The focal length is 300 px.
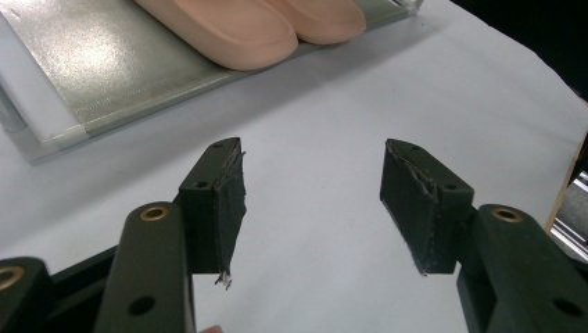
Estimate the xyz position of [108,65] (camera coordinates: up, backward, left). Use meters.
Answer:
(0.080, -0.240, 0.148)

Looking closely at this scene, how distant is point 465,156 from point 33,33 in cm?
38.8

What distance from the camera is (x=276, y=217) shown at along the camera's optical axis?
200mm

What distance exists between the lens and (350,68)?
0.321 metres

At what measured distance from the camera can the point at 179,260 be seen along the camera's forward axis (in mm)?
61

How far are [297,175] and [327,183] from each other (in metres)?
0.024

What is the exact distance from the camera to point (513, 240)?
0.206 ft

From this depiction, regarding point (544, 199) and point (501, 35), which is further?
point (501, 35)

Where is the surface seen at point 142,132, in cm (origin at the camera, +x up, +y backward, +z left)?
(2.4, -21.3, 10.7)

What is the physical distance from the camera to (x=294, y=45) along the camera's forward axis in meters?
0.270

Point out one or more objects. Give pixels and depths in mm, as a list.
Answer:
- tabletop (416, 89): 331 mm

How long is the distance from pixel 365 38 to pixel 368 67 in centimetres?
5.9

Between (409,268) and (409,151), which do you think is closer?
(409,151)

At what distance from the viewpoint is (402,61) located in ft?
1.174

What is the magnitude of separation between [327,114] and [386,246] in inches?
4.89

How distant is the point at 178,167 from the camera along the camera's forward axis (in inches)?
8.01

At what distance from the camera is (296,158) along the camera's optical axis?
232 mm

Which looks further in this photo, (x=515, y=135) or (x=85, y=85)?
(x=515, y=135)
